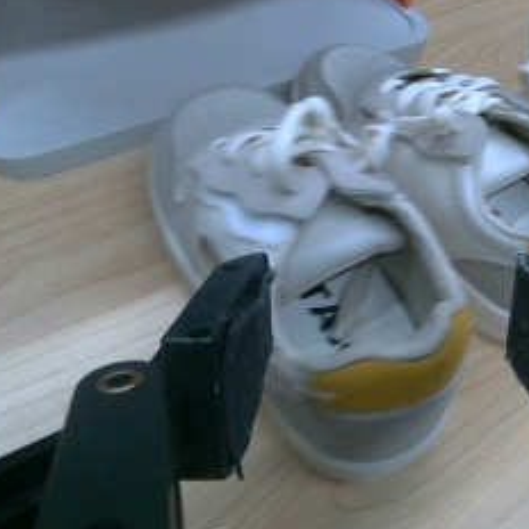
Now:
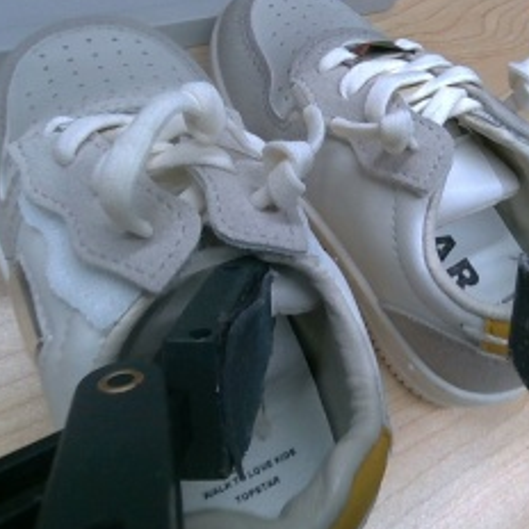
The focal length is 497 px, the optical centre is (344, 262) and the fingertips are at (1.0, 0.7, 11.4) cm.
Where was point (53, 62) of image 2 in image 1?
[198, 115]
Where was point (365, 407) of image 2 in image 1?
[449, 295]
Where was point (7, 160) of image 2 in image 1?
[183, 173]
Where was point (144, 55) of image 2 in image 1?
[258, 103]
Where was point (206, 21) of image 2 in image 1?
[285, 84]
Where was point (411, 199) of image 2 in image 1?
[460, 166]
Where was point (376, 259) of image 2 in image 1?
[440, 217]
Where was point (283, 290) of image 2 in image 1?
[378, 231]
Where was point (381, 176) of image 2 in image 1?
[436, 154]
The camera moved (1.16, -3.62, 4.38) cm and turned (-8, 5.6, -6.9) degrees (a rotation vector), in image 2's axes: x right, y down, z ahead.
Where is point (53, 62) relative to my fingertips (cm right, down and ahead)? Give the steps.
In image 1: (198, 115)
Lens distortion: small
With the camera's turn undone = (198, 115) rotated by (8, -5.6, 6.9) degrees = (159, 8)
Parallax in x = 159 - 53 = 106 px
Pixels from centre = 159 - 344 = -185 px
Depth = (focal length · move right - pixels from centre · move ahead) / parallax = (497 · 1.16 - (-185) · 4.38) / 106 = (576.52 - (-810.3)) / 106 = 1386.82 / 106 = 13.1 cm
Right of the camera = (x - centre x) · depth / focal length = (53 - 344) · 13.1 / 497 = -7.7 cm
Down from the camera = (y - centre y) · depth / focal length = (62 - 262) · 13.1 / 497 = -5.3 cm
Offset = (right, down, depth) - fingertips = (-7.7, -5.3, 13.1) - (1.0, 0.7, 11.4) = (-8.7, -6.0, 1.7) cm
Between the fingers? no
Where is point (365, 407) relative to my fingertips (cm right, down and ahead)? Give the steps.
In image 1: (449, 295)
Lens distortion: small
With the camera's turn undone = (449, 295) rotated by (8, -5.6, 6.9) degrees = (399, 235)
Parallax in y = 235 - 407 = -172 px
Pixels from centre = 235 - 262 = -27 px
Depth = (focal length · move down - pixels from centre · move ahead) / parallax = (497 · (-3.62) - (-27) · 4.38) / (-172) = (-1799.14 - (-118.26)) / (-172) = -1680.88 / (-172) = 9.8 cm
Right of the camera = (x - centre x) · depth / focal length = (365 - 344) · 9.8 / 497 = 0.4 cm
Down from the camera = (y - centre y) · depth / focal length = (407 - 262) · 9.8 / 497 = 2.9 cm
Offset = (right, down, depth) - fingertips = (0.4, 2.9, 9.8) - (1.0, 0.7, 11.4) = (-0.6, 2.2, -1.6) cm
Between the fingers? maybe
